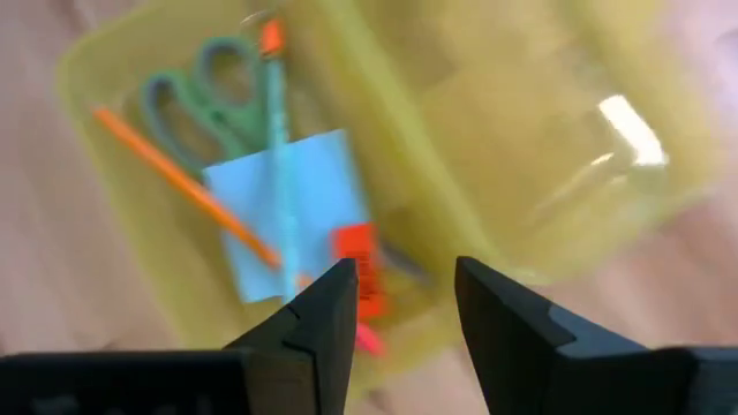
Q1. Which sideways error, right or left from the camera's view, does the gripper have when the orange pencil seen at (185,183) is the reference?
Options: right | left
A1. right

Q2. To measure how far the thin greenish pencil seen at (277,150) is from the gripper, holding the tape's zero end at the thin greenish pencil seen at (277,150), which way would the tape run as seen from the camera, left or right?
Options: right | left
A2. right

